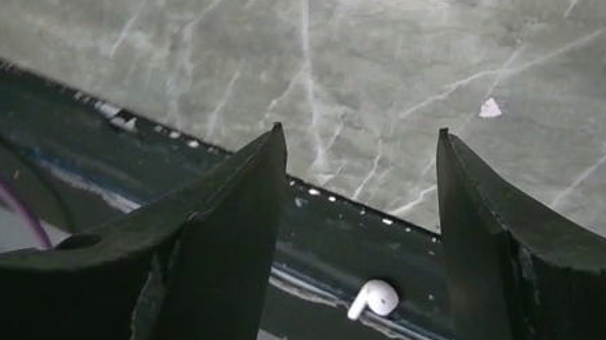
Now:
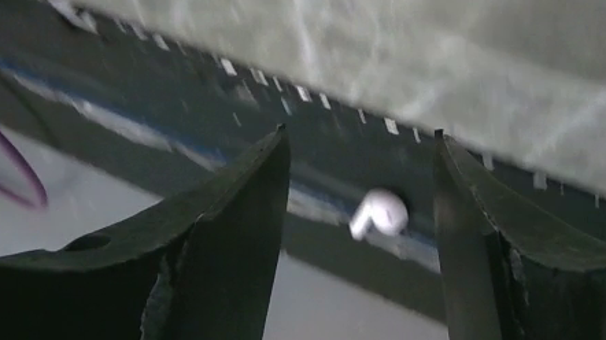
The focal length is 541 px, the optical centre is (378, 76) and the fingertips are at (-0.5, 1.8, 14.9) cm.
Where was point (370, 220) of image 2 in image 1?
[366, 304]
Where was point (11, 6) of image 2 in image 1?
[61, 108]
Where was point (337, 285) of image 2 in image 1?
out of view
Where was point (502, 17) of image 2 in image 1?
[477, 138]
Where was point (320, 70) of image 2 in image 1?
[329, 174]
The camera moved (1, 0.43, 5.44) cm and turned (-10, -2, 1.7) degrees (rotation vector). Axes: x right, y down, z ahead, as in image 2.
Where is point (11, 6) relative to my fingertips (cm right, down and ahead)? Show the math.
Match in image 1: (61, 108)
Lens distortion: small
With the camera's turn undone = (61, 108) rotated by (10, 2, -1.7) degrees = (85, 23)
Parallax in x = 85 - 11 = 74 px
Pixels from centre = 85 - 378 = -293 px
Depth = (focal length · move right - pixels from centre · move ahead) / parallax = (541 · 1 - (-293) · 5.44) / 74 = (541 - (-1593.92)) / 74 = 2134.92 / 74 = 28.9 cm
Right of the camera ≈ -19.9 cm
Down from the camera ≈ -3.8 cm
Offset = (right, down, depth) - fingertips = (-19.9, -3.8, 28.9) - (-0.5, 1.8, 14.9) = (-19.4, -5.6, 14.0) cm
Is that point where the fingertips would close? no
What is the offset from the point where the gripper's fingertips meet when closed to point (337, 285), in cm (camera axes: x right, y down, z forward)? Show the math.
Match in image 1: out of view, so can't triangulate
Estimated depth ≈ 29.8 cm
Right of the camera = (x - centre x) · depth / focal length = (337 - 378) · 29.8 / 541 = -2.3 cm
Down from the camera = (y - centre y) · depth / focal length = (285 - 76) · 29.8 / 541 = 11.5 cm
Offset = (right, down, depth) - fingertips = (-2.3, 11.5, 29.8) - (-0.5, 1.8, 14.9) = (-1.8, 9.7, 14.9) cm
Is that point where the fingertips would close? no
